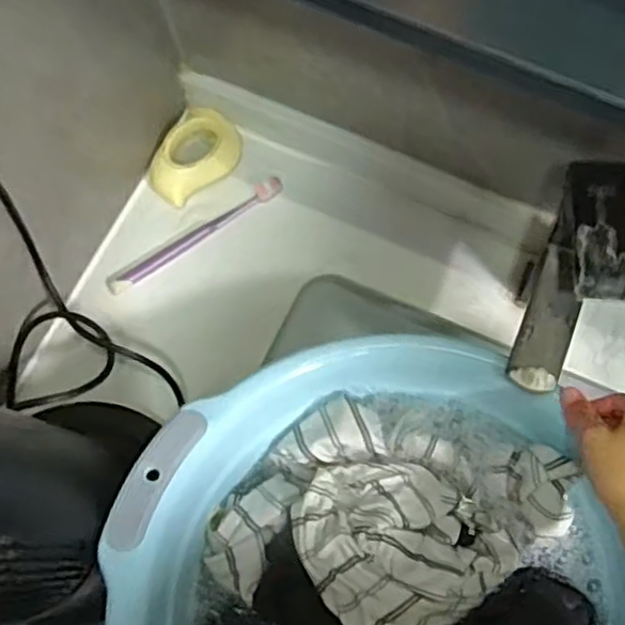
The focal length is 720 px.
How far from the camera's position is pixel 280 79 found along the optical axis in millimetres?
688

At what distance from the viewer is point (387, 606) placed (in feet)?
1.591

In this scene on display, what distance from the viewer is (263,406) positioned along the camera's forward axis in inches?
21.52

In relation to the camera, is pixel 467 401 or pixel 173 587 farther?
pixel 467 401

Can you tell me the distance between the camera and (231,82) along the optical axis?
0.742 m

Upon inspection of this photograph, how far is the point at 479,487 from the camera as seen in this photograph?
0.553 meters

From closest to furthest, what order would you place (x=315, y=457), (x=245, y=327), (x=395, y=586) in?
(x=395, y=586) → (x=315, y=457) → (x=245, y=327)

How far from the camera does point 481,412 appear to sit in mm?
569

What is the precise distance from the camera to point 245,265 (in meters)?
0.711

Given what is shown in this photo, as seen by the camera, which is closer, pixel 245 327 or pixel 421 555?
pixel 421 555

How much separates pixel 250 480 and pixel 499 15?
14.67 inches

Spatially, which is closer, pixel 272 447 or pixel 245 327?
pixel 272 447

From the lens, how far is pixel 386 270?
69.6 centimetres

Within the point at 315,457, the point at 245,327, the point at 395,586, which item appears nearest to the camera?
the point at 395,586

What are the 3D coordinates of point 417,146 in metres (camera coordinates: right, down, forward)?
(0.096, -0.147, 0.657)

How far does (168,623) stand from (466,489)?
9.60 inches

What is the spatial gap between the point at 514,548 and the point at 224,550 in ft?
0.730

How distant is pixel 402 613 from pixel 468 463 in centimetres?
13.3

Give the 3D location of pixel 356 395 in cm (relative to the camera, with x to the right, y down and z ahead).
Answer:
(3.7, 6.9, 58.3)

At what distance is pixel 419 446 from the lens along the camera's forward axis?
55.5 centimetres

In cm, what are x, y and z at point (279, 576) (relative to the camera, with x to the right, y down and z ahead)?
(-2.5, 20.2, 53.7)

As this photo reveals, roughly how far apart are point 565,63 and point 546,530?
33.1cm

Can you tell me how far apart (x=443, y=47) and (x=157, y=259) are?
0.372 meters
